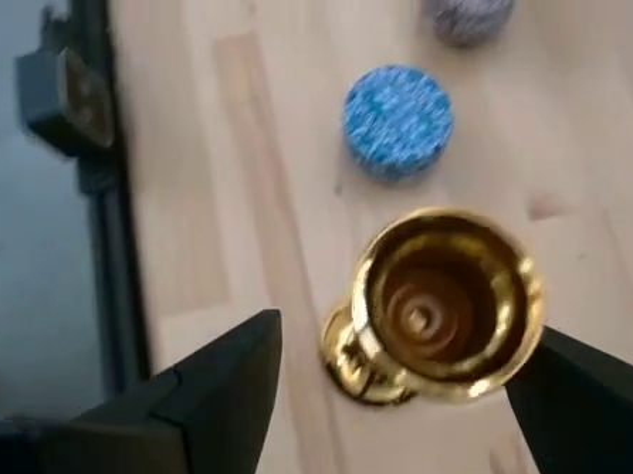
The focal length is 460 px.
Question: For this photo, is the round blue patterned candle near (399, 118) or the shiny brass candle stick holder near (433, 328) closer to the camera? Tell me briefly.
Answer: The shiny brass candle stick holder, by the look of it.

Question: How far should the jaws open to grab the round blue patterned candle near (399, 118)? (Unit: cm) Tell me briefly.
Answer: Best guess: 6.1 cm.

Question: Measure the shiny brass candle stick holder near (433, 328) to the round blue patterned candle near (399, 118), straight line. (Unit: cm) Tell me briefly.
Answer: Looks like 18.4 cm.

